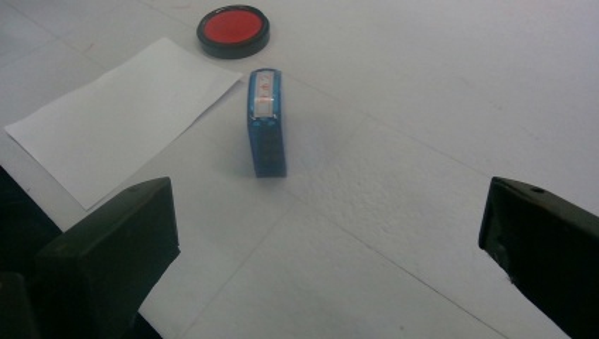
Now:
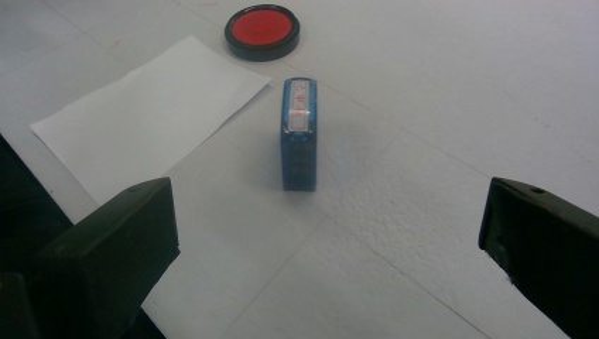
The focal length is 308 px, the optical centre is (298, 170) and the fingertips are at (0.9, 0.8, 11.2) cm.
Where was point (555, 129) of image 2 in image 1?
[508, 111]
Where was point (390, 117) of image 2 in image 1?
[356, 106]
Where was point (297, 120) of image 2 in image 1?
[262, 107]
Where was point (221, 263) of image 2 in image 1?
[197, 247]
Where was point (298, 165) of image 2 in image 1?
[269, 153]
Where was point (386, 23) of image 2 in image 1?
[352, 20]
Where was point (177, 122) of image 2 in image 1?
[152, 119]
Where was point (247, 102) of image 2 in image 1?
[220, 97]
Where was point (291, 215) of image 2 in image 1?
[263, 200]
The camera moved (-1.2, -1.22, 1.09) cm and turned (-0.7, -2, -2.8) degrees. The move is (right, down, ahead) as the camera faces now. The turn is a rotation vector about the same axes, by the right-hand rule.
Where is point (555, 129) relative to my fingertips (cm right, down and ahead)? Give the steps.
In image 1: (508, 111)
Lens distortion: small
Without the rotation = (508, 111) rotated by (0.7, 2, 2.8) degrees = (527, 116)
Shift in x = 527 − 555 = -28 px
Pixels from centre = 527 − 298 = 229 px
Depth = (focal length × move right − pixels from centre × move ahead) ÷ shift = (308 × (-1.2) − 229 × 1.09) ÷ (-28) = (-369.6 − 249.61) ÷ (-28) = -619.21 ÷ (-28) = 22.1 cm
Right of the camera ≈ 18.7 cm
Down from the camera ≈ -3.0 cm
From the fingertips = (right, down, depth) − fingertips = (18.7, -3.0, 22.1) − (0.9, 0.8, 11.2) = (17.8, -3.8, 10.9) cm
Would closing now pinch that exact spot? no
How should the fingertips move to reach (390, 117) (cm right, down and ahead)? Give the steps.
In image 1: (356, 106)
Lens distortion: small
Without the rotation = (356, 106) rotated by (0.7, 2, 2.8) degrees = (371, 105)
Shift in x = 371 − 390 = -19 px
Pixels from centre = 371 − 298 = 73 px
Depth = (focal length × move right − pixels from centre × move ahead) ÷ shift = (308 × (-1.2) − 73 × 1.09) ÷ (-19) = (-369.6 − 79.57) ÷ (-19) = -449.17 ÷ (-19) = 23.6 cm
Right of the camera = (x − centre x) × depth ÷ focal length = (390 − 298) × 23.6 ÷ 308 = 7.0 cm
Down from the camera = (y − centre y) × depth ÷ focal length = (117 − 170) × 23.6 ÷ 308 = -4.1 cm
From the fingertips = (right, down, depth) − fingertips = (7.0, -4.1, 23.6) − (0.9, 0.8, 11.2) = (6.1, -4.9, 12.4) cm
Would closing now pinch that exact spot? no
